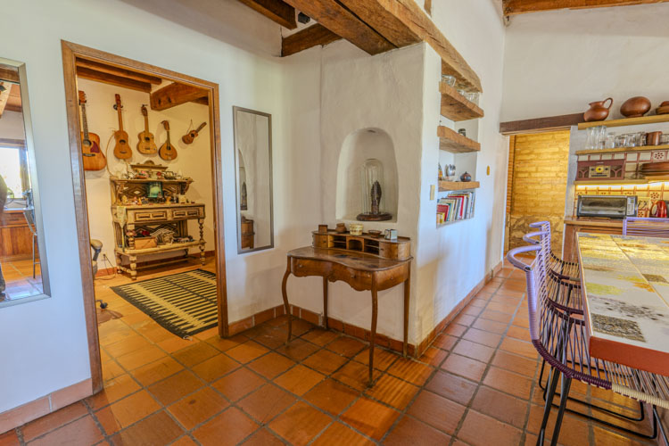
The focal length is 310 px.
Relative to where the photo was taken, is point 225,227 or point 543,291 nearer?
point 543,291

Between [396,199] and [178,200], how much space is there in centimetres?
373

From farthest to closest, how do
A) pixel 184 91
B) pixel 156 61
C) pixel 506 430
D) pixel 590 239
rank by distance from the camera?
pixel 184 91 → pixel 590 239 → pixel 156 61 → pixel 506 430

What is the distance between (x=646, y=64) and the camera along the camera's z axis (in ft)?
11.9

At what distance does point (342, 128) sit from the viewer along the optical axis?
8.41 ft

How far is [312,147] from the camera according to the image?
2.79m

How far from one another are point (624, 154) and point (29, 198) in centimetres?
572

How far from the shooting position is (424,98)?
2.14m

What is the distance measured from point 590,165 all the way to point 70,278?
17.8 ft

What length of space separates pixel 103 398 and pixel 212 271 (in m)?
2.79

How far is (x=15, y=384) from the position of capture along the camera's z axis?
165 cm

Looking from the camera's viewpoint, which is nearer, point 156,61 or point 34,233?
point 34,233

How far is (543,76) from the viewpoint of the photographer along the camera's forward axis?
13.6ft

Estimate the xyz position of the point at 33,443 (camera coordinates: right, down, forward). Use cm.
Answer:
(-154, 113, 156)

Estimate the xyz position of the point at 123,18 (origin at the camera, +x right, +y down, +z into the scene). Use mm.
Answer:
(-1327, -1288, 1924)

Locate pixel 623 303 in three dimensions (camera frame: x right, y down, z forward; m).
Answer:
(1.04, 0.29, 1.10)

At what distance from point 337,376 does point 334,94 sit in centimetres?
221

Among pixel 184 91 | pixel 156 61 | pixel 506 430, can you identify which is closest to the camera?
pixel 506 430

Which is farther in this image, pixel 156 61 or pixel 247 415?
pixel 156 61

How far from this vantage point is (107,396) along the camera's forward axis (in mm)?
1913

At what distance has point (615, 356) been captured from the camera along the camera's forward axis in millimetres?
818

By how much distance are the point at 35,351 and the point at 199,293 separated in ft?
6.66

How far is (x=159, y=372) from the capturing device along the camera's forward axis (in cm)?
217
